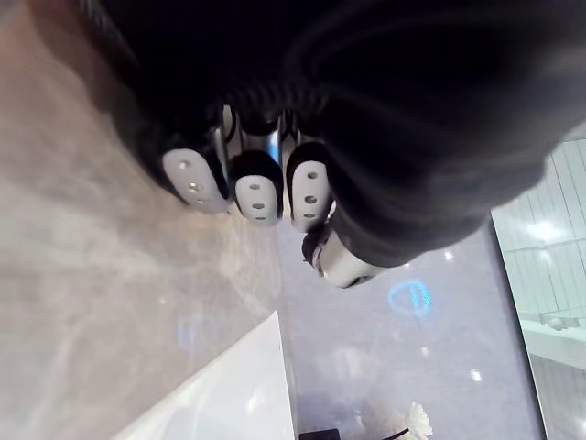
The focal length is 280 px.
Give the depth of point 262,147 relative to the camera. 9.4 cm
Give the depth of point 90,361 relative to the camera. 5.9 cm
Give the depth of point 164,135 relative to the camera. 8.5 cm
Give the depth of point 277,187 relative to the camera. 9.5 cm
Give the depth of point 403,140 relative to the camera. 5.3 cm
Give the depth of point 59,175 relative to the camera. 5.7 cm
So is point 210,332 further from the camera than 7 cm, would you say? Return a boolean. True
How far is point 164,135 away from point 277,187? 3.9 cm
